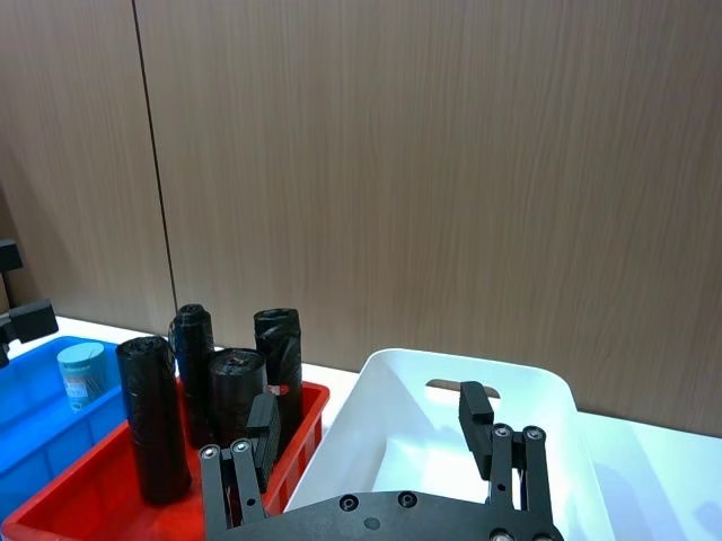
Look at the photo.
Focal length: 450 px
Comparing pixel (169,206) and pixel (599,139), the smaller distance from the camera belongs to pixel (599,139).
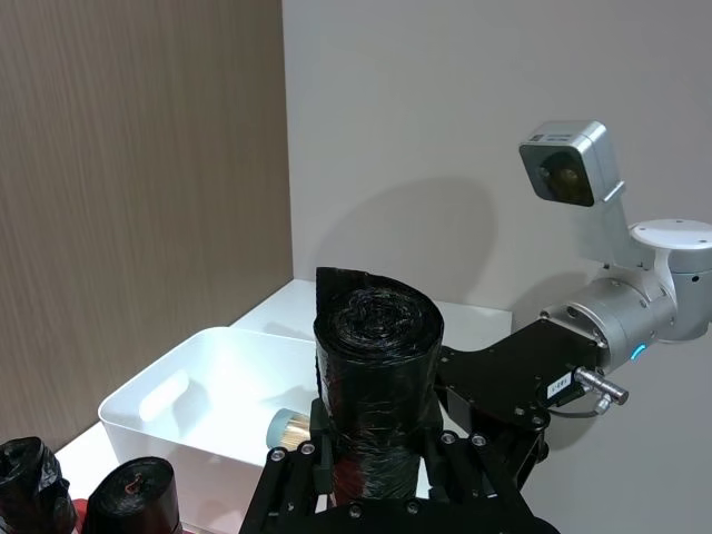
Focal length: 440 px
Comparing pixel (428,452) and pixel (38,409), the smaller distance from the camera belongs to pixel (428,452).
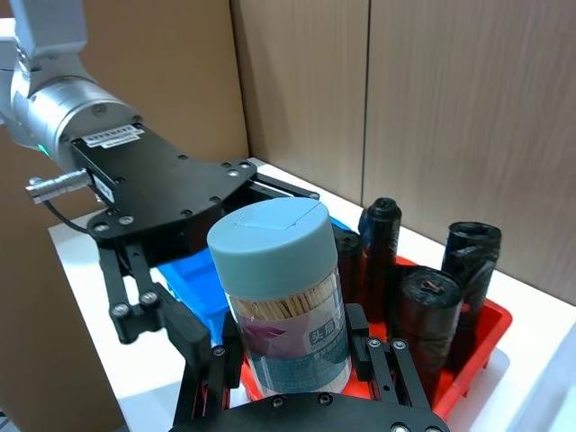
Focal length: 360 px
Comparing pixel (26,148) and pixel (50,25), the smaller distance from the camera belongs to pixel (50,25).
